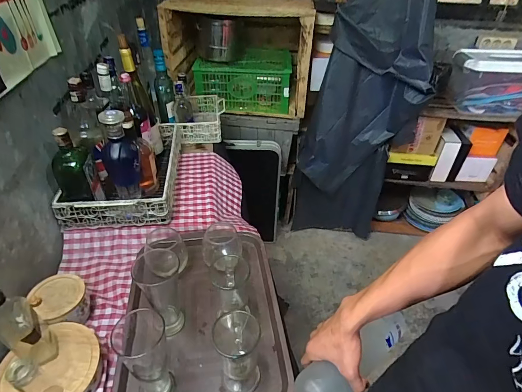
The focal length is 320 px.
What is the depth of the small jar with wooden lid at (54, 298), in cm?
62.4
